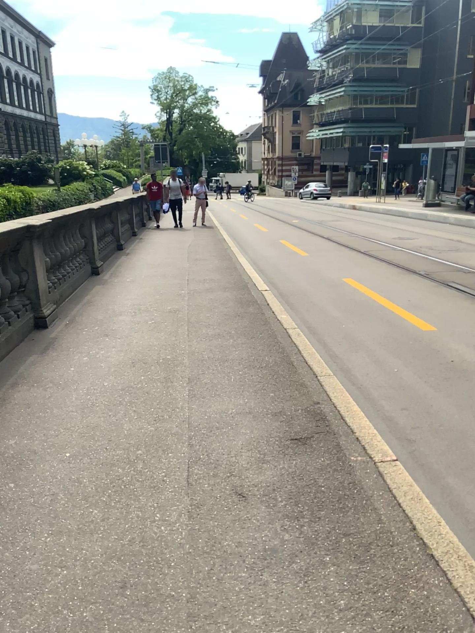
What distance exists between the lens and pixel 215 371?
13.5 feet

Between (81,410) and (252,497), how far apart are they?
4.65ft

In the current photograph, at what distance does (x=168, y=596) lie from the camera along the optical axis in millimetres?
1907

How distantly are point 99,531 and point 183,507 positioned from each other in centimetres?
39

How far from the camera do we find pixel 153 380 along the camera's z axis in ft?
12.8

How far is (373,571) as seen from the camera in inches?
80.0

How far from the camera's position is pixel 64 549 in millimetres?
2139

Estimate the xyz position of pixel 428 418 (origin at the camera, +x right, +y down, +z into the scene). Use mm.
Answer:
(1277, 723, 3496)

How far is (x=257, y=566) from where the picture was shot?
2.05 m

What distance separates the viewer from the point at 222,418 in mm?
3330

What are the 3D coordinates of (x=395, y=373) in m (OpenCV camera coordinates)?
(1.31, 0.52, 4.30)

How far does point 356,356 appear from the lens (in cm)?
468

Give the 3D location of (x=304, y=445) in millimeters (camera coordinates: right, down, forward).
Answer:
(388, 776, 3002)

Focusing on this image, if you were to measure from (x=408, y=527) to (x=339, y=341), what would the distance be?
277 centimetres

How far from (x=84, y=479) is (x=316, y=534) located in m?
1.18

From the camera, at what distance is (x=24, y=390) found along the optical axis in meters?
3.69

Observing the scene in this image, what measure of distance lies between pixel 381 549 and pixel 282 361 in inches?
90.4

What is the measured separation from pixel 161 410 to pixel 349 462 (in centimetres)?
126
